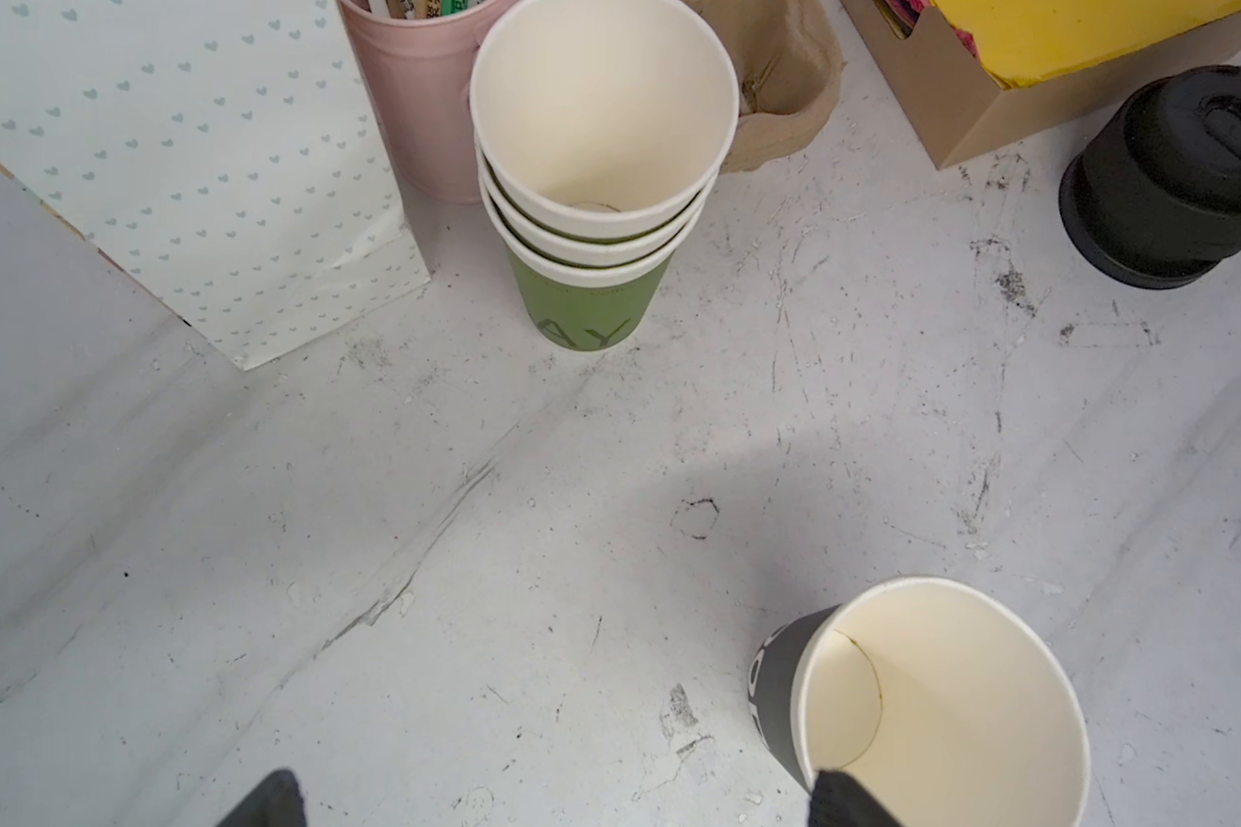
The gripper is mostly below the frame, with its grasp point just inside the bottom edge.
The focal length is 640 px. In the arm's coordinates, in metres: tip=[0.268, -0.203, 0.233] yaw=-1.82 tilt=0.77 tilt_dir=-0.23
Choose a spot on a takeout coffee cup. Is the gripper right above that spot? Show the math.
Takeout coffee cup: at (940, 734)
Going straight down, the gripper lands at: (564, 711)
Gap right in the image ≈ 0.150 m
Gap up in the image ≈ -0.007 m
Image right, in the arm's axes = (cos(yaw), sin(yaw)) = (cos(-1.82), sin(-1.82)) = (-0.247, -0.969)
Image up, in the arm's axes = (-sin(yaw), cos(yaw)) = (0.969, -0.247)
Move = gap right × image right + gap up × image up = 0.150 × (-0.247, -0.969) + (-0.007) × (0.969, -0.247) = (-0.044, -0.144) m
Target = tip + move = (0.268, -0.203) + (-0.044, -0.144) = (0.224, -0.347) m
Distance to move = √((-0.044)² + (-0.144)²) = 0.151 m
Lined up (within 0.02 m)? 0.151 ≥ 0.02, so no
